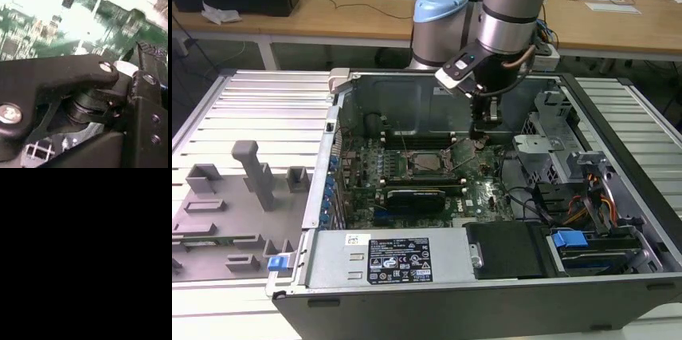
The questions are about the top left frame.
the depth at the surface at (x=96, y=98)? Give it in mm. 112 millimeters
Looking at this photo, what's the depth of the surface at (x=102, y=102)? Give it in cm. 11.4 centimeters
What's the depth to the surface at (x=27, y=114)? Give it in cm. 7.5 centimeters
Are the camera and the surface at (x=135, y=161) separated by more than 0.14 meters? No
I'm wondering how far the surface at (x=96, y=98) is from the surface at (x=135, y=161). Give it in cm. 4.6 centimeters
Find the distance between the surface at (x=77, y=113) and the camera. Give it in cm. 11.0 centimeters
